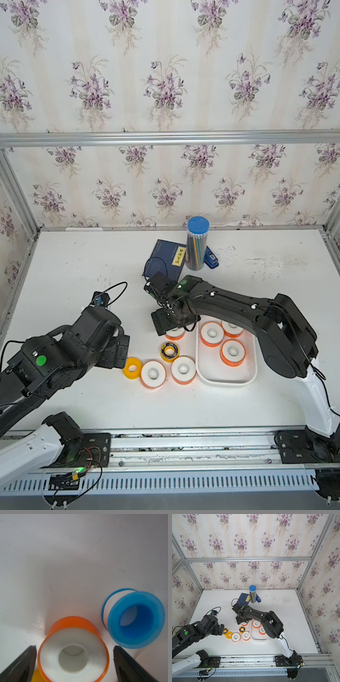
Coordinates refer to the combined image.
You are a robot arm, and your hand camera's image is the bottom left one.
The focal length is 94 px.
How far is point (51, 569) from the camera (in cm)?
10.2
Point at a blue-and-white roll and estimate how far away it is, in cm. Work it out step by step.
Pixel: (156, 616)
Endpoints: (117, 601), (155, 639)
Apparent size = sqrt((155 - 117)^2 + (639 - 601)^2) = 54 px
Physical size: about 5.4 cm
Distance from the camera = focal length * physical size / apparent size = 94 * 5.4 / 54 = 9.4 cm
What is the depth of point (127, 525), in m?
0.09
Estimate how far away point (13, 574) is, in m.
0.10
